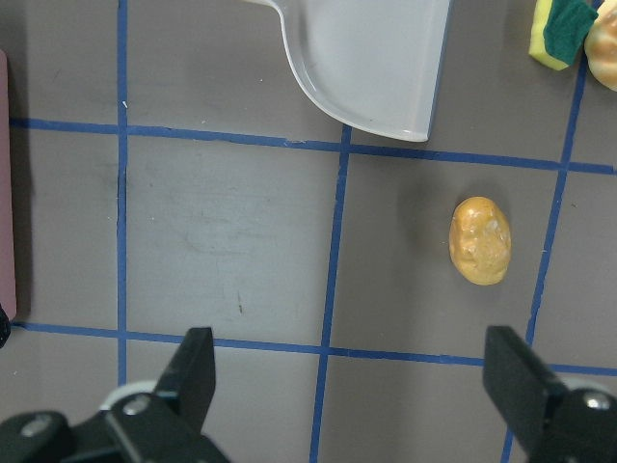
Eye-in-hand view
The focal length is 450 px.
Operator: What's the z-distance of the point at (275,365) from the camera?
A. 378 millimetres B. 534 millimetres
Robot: B
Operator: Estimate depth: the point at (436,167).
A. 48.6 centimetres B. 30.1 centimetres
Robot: A
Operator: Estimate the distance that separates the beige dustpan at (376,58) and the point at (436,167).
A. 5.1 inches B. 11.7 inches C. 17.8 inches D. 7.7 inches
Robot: A
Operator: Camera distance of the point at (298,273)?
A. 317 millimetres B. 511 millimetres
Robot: B
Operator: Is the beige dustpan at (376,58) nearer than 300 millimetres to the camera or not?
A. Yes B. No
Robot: B
